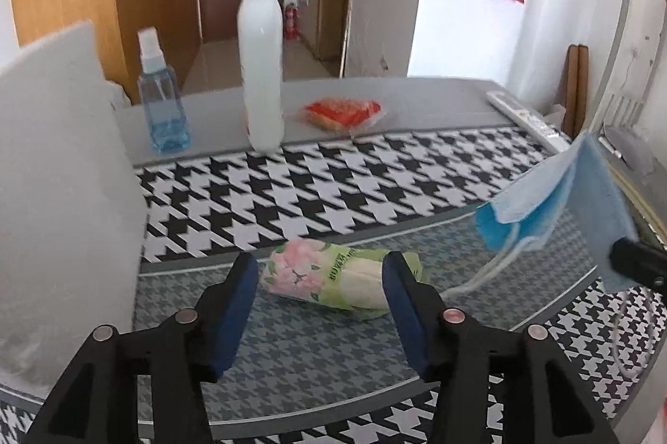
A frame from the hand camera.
If the two were slid sideways, each keeping its distance from the camera, until they overlapped in the picture, which of the blue spray bottle at (162, 101) or the mask at (558, 203) would be partly hidden?
(1) the blue spray bottle
(2) the mask
Answer:
(1)
If this photo were converted to a disparity image with closer points shown lighter, which would be darker, the small floral tissue packet at (336, 280) or the mask at (558, 203)?
(1) the mask
(2) the small floral tissue packet
Answer:
(2)
Would choosing the blue spray bottle at (162, 101) be an error if the request was for whichever of the blue spray bottle at (162, 101) and the small floral tissue packet at (336, 280) is further right in the image?
(1) no
(2) yes
Answer:
(2)
Rotating the image by a half turn, which half holds the blue spray bottle at (162, 101), left or right?
(1) left
(2) right
Answer:
(2)
